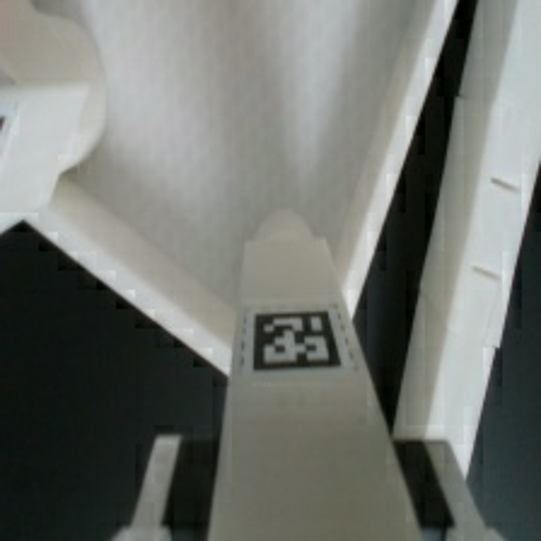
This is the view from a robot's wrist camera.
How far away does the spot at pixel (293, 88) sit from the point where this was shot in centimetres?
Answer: Roughly 16.3 centimetres.
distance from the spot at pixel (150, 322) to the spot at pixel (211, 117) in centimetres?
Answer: Roughly 6.2 centimetres.
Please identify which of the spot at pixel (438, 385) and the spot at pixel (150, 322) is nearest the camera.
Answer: The spot at pixel (438, 385).
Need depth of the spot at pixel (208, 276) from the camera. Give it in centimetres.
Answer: Roughly 17.6 centimetres.
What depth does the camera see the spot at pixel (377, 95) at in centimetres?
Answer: Roughly 16.2 centimetres.
